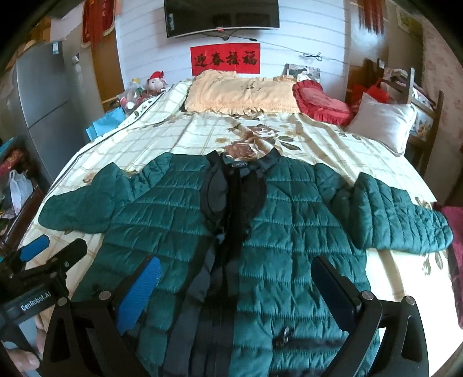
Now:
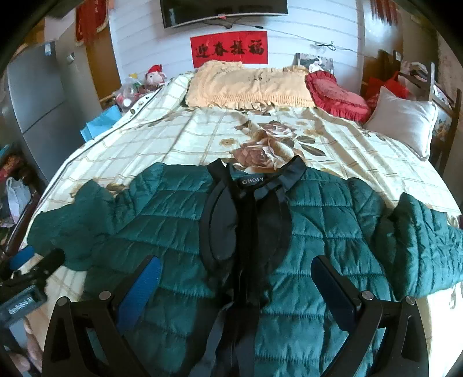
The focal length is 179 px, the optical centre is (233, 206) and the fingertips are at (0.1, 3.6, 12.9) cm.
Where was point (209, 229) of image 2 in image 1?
[207, 194]
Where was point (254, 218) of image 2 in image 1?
[239, 186]
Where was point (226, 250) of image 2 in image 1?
[219, 206]
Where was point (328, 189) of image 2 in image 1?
[295, 170]
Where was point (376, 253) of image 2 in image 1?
[333, 211]
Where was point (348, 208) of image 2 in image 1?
[311, 182]
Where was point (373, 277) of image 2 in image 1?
[331, 228]
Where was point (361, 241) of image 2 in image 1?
[321, 204]
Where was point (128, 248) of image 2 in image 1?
[145, 208]
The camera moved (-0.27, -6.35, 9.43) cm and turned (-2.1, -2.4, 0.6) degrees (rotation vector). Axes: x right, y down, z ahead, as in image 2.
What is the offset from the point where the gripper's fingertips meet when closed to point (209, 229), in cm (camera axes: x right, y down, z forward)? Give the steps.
Same point in image 1: (207, 194)
Lens distortion: small
Corrected for the turn = (207, 194) rotated by (2.1, 2.4, -0.6) degrees = (214, 188)
Disparity in y = 188 − 229 = -41 px
Pixels from centre = 188 − 206 = -18 px
Depth = (focal length × move down − pixels from centre × move ahead) / disparity = (179 × (-6.35) − (-18) × 9.43) / (-41) = (-1136.65 − (-169.74)) / (-41) = -966.91 / (-41) = 23.6 cm
Right of the camera = (x − centre x) × depth / focal length = (209 − 233) × 23.6 / 179 = -3.2 cm
Down from the camera = (y − centre y) × depth / focal length = (229 − 206) × 23.6 / 179 = 3.0 cm
Offset = (right, down, depth) − fingertips = (-3.2, 3.0, 23.6) − (0.1, 3.6, 12.9) = (-3.3, -0.6, 10.7) cm
Would closing now pinch that exact spot? no
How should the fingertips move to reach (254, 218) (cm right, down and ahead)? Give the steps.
Same point in image 1: (239, 186)
Lens distortion: small
Corrected for the turn = (239, 186) rotated by (2.1, 2.4, -0.6) degrees = (246, 179)
Disparity in y = 179 − 218 = -39 px
Pixels from centre = 179 − 206 = -27 px
Depth = (focal length × move down − pixels from centre × move ahead) / disparity = (179 × (-6.35) − (-27) × 9.43) / (-39) = (-1136.65 − (-254.61)) / (-39) = -882.04 / (-39) = 22.6 cm
Right of the camera = (x − centre x) × depth / focal length = (254 − 233) × 22.6 / 179 = 2.7 cm
Down from the camera = (y − centre y) × depth / focal length = (218 − 206) × 22.6 / 179 = 1.5 cm
Offset = (right, down, depth) − fingertips = (2.7, 1.5, 22.6) − (0.1, 3.6, 12.9) = (2.6, -2.1, 9.7) cm
Would closing now pinch that exact spot? no
